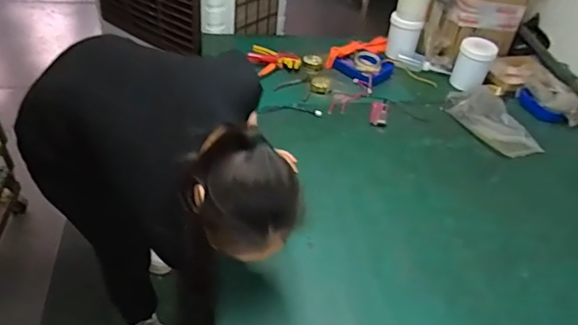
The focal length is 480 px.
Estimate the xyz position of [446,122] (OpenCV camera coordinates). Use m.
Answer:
(0.483, -0.122, 1.473)

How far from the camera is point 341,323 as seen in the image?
924mm

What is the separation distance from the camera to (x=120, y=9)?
2118mm

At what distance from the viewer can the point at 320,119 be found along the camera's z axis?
1.411 m

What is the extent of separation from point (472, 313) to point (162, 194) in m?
0.732

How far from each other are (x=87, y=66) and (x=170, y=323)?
88.7cm

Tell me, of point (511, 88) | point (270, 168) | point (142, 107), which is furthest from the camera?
point (511, 88)

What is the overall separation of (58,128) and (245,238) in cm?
62.2

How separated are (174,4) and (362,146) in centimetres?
102.1

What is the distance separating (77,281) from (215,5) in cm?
108.2

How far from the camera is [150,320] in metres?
1.574

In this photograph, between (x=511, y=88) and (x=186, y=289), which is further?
(x=511, y=88)

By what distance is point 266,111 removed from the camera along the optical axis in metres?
1.433

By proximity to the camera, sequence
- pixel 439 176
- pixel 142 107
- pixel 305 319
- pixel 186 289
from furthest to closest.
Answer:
pixel 186 289, pixel 439 176, pixel 142 107, pixel 305 319

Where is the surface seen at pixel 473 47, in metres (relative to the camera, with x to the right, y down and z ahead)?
(0.604, -0.374, 1.572)

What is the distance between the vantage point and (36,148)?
44.52 inches

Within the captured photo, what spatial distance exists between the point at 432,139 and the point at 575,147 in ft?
1.372

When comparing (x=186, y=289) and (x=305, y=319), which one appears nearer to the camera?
(x=305, y=319)

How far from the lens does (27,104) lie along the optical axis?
109.7 cm

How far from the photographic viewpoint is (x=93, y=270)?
161.5cm

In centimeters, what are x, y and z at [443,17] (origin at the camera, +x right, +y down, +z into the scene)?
(55.8, -52.4, 174.5)

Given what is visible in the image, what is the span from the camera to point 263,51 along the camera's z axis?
163.6 cm
